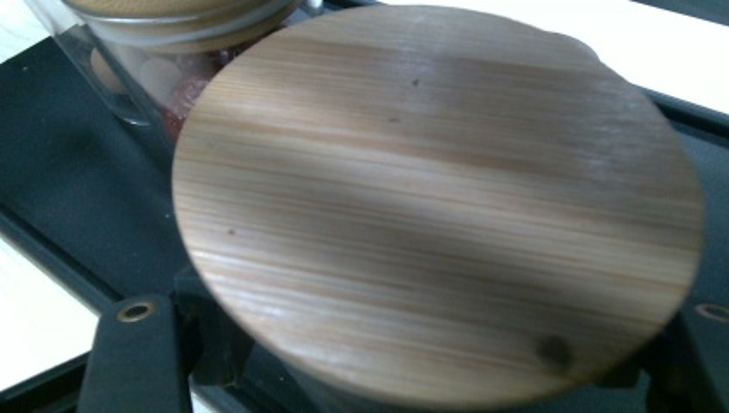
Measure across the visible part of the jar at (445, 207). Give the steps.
True span ≈ 6.0 cm
Edges: (175, 193), (702, 221)
Span in the image = √((702 − 175)² + (221 − 193)²) = 528 px
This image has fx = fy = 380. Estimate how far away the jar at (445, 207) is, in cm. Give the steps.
Distance = focal length × true span ÷ span in the image = 380 × 6.0 ÷ 528 = 4.3 cm
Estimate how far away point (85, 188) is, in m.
0.156
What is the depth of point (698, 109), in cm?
16.7
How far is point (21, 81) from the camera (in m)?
0.191
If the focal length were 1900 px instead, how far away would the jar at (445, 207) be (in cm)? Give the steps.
Distance = focal length × true span ÷ span in the image = 1900 × 6.0 ÷ 528 = 21.6 cm
